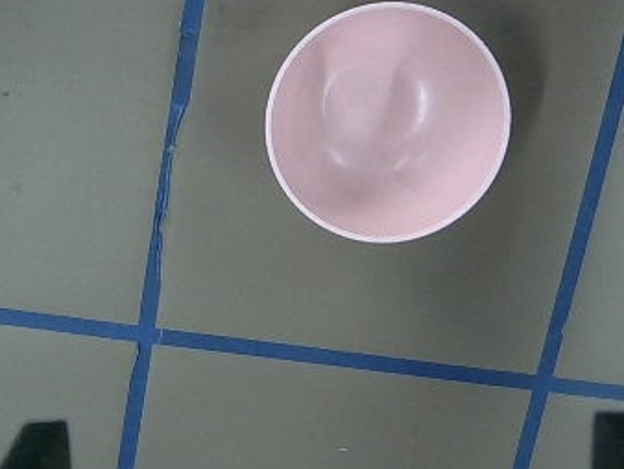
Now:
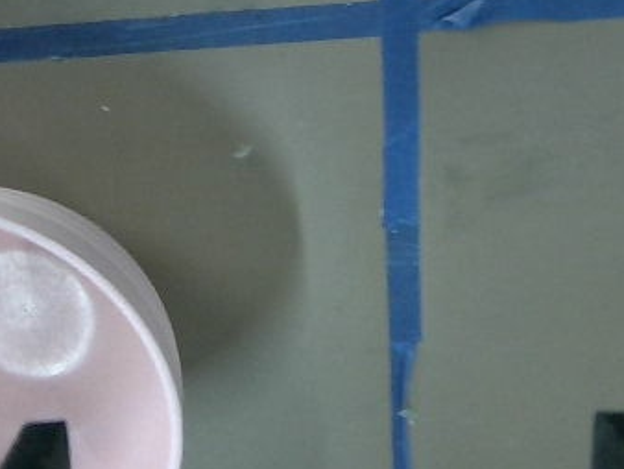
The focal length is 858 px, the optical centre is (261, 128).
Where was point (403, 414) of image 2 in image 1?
[171, 149]
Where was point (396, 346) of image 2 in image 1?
[173, 106]
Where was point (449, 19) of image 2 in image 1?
out of view
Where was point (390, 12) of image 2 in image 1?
out of view
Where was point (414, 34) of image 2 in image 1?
out of view
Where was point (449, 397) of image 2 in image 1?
[197, 143]
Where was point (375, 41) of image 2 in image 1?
out of view
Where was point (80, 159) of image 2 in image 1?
out of view
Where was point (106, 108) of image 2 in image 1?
out of view
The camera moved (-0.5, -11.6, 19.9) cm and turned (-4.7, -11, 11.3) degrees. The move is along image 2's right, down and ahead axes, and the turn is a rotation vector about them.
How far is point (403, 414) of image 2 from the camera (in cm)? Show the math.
In image 1: (171, 149)
Lens distortion: small
Corrected for the turn = (171, 149) rotated by (4.7, 11, -11.3) degrees = (334, 80)
Parallax in y = 80 − 414 = -334 px
Pixels from centre = 80 − 128 = -48 px
Depth = (focal length × move down − pixels from centre × move ahead) / parallax = (858 × (-11.6) − (-48) × 19.9) / (-334) = (-9952.8 − (-955.2)) / (-334) = -8997.6 / (-334) = 26.9 cm
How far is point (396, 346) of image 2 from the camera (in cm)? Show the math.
In image 1: (173, 106)
Lens distortion: small
Corrected for the turn = (173, 106) rotated by (4.7, 11, -11.3) degrees = (328, 37)
Parallax in y = 37 − 346 = -309 px
Pixels from centre = 37 − 128 = -91 px
Depth = (focal length × move down − pixels from centre × move ahead) / parallax = (858 × (-11.6) − (-91) × 19.9) / (-309) = (-9952.8 − (-1810.9)) / (-309) = -8141.9 / (-309) = 26.3 cm
